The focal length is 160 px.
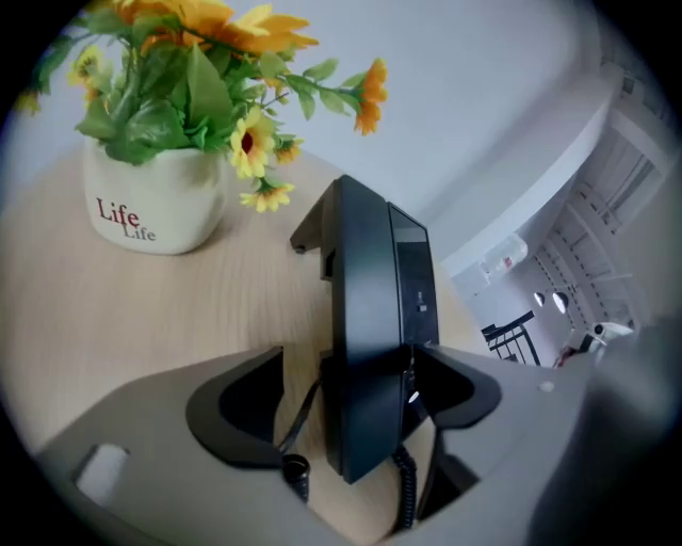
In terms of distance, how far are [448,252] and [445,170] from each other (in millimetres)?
406

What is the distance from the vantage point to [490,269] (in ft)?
3.445

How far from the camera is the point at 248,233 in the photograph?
0.156m

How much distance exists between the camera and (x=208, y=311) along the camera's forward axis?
0.096 meters

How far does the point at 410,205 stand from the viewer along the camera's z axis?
70.9 cm

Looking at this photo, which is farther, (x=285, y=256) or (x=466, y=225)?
(x=466, y=225)

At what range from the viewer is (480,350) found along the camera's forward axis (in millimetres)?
323

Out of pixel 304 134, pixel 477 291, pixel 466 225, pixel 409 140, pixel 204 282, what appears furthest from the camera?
pixel 477 291

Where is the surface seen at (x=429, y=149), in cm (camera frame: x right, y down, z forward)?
(32.6, -45.7, 48.0)

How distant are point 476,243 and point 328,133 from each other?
2.849 ft

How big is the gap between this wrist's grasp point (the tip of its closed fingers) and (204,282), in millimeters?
127

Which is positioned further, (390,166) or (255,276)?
(390,166)

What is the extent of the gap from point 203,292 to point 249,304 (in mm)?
38

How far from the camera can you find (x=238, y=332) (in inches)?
4.07

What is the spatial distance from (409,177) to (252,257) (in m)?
0.668

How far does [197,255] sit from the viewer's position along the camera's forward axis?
11.0 cm

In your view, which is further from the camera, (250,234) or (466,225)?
(466,225)

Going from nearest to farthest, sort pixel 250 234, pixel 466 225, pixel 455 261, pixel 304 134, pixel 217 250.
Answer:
pixel 217 250
pixel 250 234
pixel 304 134
pixel 466 225
pixel 455 261

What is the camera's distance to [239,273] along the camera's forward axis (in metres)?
0.128

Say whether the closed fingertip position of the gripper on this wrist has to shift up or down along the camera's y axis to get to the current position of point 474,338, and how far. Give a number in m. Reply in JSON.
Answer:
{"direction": "down", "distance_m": 0.126}

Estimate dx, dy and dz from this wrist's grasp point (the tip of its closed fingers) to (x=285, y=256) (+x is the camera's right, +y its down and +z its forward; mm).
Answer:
(-71, -69, 59)

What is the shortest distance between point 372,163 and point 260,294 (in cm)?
56.2

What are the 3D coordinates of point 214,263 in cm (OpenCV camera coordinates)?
(-11.1, -0.6, 11.7)

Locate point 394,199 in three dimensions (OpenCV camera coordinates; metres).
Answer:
(0.227, -0.314, 0.661)

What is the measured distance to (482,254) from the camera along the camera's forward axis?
0.870 meters

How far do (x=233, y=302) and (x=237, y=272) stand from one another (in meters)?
0.028

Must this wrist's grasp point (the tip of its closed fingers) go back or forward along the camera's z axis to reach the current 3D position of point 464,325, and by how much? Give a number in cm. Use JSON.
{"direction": "forward", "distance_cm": 22.9}
